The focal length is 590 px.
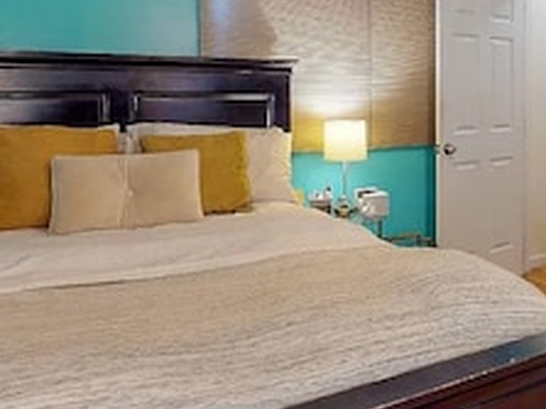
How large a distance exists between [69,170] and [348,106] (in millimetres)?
1709

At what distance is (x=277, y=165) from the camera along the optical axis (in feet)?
9.45

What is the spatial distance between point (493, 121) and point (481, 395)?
115 inches

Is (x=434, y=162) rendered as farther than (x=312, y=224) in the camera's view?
Yes

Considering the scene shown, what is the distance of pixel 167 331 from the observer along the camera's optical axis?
1336 mm

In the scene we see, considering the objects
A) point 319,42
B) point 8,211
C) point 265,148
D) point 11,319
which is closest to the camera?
point 11,319

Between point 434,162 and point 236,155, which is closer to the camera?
point 236,155

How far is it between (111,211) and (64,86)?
0.92 metres

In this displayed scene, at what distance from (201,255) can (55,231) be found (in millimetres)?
685

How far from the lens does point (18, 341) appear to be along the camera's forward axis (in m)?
1.36

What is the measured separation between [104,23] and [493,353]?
8.53ft

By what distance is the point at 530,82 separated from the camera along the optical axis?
394 cm

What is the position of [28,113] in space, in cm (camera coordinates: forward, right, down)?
(298, -102, -43)

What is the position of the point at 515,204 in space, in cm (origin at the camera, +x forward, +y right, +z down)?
(389, 169, 2)

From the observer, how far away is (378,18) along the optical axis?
354 cm

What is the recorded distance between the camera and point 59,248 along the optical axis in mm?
2065

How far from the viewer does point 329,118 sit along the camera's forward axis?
11.7 feet

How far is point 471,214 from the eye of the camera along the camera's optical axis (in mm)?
3739

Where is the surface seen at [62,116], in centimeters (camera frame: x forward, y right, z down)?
(302, -90, -43)

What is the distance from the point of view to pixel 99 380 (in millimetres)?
1139

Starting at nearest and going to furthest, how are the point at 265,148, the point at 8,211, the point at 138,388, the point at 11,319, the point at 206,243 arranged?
the point at 138,388
the point at 11,319
the point at 206,243
the point at 8,211
the point at 265,148

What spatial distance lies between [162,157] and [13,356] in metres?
1.30
